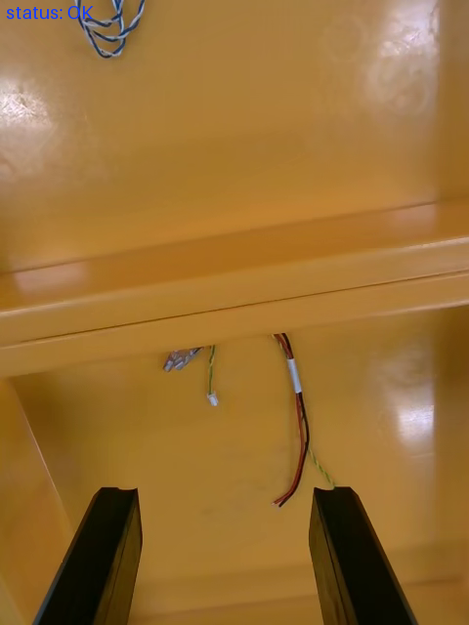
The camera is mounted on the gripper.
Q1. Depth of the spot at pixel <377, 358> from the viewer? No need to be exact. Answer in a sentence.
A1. The spot at pixel <377, 358> appears at a camera distance of 24 centimetres.

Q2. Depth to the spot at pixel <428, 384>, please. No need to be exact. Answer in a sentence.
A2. Measured from the camera, the spot at pixel <428, 384> is 25 centimetres away.

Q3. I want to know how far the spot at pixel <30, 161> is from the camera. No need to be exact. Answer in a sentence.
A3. The spot at pixel <30, 161> lies at roughly 20 centimetres from the camera.

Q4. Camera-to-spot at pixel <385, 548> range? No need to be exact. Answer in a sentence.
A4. The camera's distance to the spot at pixel <385, 548> comes out to 30 centimetres.

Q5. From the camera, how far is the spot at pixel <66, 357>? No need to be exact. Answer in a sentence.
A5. The spot at pixel <66, 357> appears at a camera distance of 17 centimetres.

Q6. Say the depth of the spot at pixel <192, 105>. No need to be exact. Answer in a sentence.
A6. Measured from the camera, the spot at pixel <192, 105> is 19 centimetres away.

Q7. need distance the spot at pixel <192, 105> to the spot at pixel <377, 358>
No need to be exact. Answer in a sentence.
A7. From the spot at pixel <192, 105> to the spot at pixel <377, 358> it is 18 centimetres.

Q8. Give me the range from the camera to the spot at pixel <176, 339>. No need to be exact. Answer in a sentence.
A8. In this image, the depth of the spot at pixel <176, 339> is roughly 17 centimetres.

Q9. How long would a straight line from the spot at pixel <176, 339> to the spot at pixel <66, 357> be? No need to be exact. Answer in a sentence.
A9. The estimated distance from the spot at pixel <66, 357> to the spot at pixel <176, 339> is 5 centimetres.

